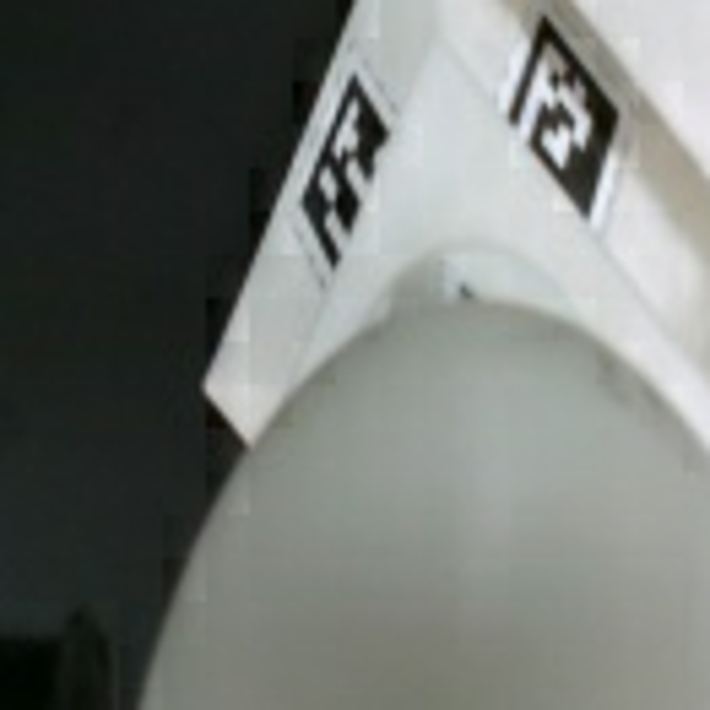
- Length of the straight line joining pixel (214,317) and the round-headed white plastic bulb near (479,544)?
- About 14 centimetres.
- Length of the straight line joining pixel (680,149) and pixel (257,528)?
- About 12 centimetres.
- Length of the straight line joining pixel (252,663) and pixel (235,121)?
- About 13 centimetres.
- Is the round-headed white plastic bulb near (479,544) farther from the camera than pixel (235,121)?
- No.
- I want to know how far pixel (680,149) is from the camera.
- About 17 centimetres from the camera.
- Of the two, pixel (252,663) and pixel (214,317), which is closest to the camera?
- Pixel (252,663) is closer.
